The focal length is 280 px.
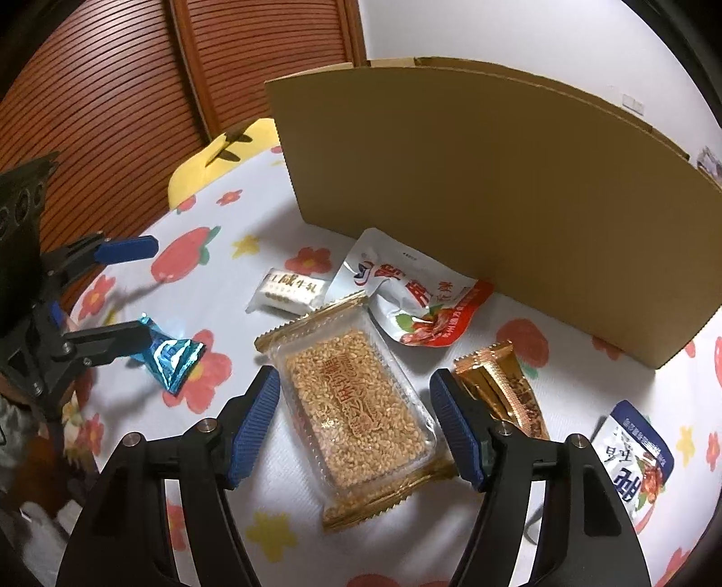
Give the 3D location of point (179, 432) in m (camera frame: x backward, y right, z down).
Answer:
(-0.122, -0.099, 0.076)

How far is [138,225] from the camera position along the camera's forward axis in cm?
57.2

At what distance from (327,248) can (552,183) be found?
154mm

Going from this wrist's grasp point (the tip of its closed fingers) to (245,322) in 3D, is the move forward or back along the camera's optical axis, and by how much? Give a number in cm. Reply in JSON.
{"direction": "forward", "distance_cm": 3.8}

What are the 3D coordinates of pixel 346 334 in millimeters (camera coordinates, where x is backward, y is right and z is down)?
(-132, -3, 17)

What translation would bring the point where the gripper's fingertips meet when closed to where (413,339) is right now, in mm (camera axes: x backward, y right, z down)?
(-2, 28, -17)

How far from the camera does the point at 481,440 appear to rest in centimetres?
6.7

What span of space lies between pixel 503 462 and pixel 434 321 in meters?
0.088

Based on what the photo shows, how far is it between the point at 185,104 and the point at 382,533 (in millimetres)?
911

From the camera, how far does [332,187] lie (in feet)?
0.576

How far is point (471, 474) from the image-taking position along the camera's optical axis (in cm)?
6.1

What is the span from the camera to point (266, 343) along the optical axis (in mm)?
135

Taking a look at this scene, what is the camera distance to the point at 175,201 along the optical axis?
0.523m

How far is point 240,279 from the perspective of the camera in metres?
0.193

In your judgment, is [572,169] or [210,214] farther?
[210,214]

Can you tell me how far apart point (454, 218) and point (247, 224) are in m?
0.186

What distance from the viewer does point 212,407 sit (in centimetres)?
13.2

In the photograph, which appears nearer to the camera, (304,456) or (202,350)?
(304,456)

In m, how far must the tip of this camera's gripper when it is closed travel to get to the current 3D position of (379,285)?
0.051

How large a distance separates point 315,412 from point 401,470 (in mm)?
43

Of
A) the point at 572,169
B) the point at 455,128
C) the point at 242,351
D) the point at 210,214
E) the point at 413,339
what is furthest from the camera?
the point at 210,214

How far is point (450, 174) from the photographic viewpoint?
0.119 m

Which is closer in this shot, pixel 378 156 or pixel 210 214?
pixel 378 156

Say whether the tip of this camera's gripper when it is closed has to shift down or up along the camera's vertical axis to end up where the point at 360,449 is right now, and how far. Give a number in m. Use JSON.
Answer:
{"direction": "down", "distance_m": 0.023}

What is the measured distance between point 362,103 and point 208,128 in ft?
2.423

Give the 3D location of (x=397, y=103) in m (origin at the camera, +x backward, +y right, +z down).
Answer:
(-0.104, 0.020, -0.090)

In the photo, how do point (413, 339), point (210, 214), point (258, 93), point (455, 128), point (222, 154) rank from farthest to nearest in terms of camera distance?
point (258, 93) > point (222, 154) > point (210, 214) > point (413, 339) > point (455, 128)
